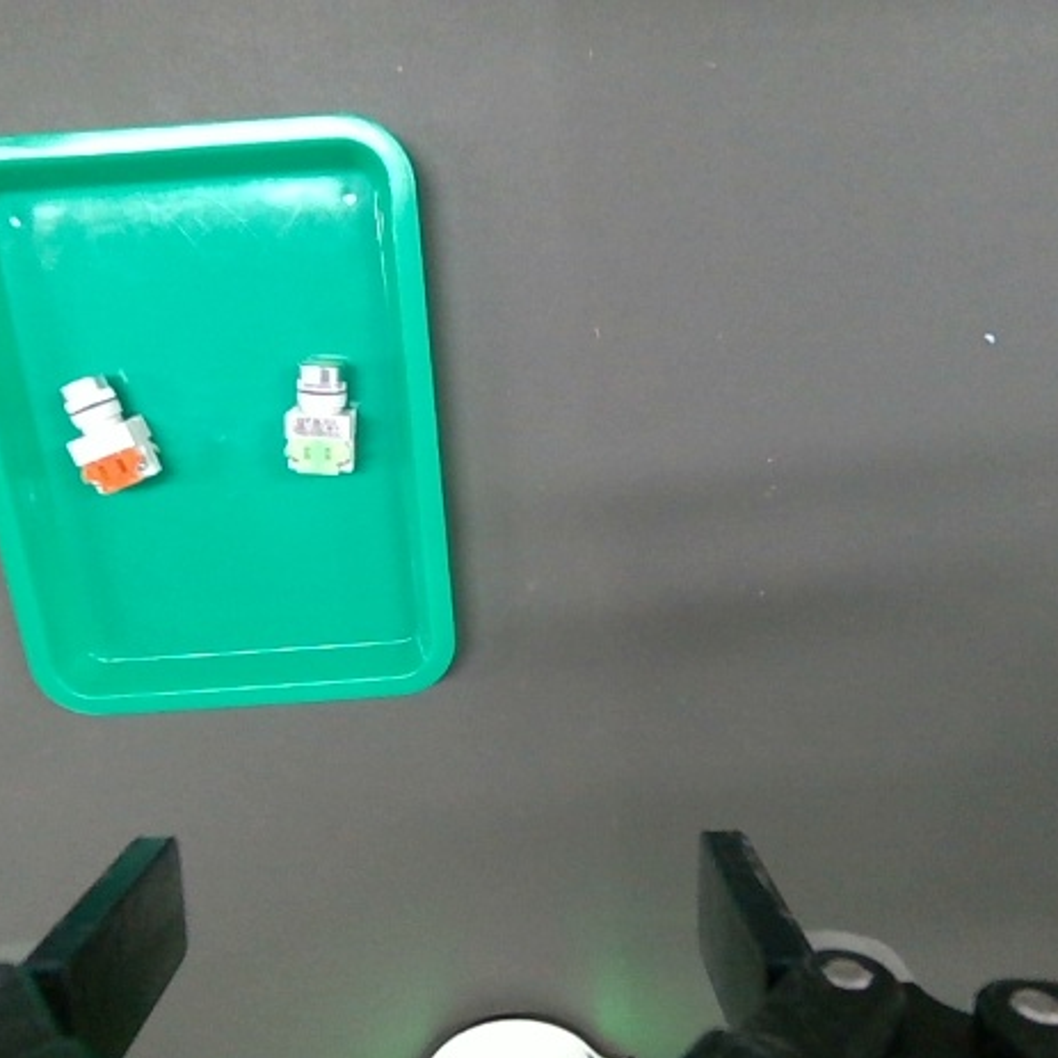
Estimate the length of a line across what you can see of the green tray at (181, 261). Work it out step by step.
Real span ≈ 33.3 cm
Opposite edges: (160, 128), (209, 706)
Apparent span = √((209 - 160)² + (706 - 128)²) = 580 px
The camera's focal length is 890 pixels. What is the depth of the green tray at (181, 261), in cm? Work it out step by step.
Depth = focal length × real span / apparent span = 890 × 33.3 / 580 = 51.1 cm
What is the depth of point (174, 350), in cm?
51.6
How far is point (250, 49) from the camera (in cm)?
46.8
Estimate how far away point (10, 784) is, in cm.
60.4
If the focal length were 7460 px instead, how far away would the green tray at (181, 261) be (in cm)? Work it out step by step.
Depth = focal length × real span / apparent span = 7460 × 33.3 / 580 = 428.3 cm
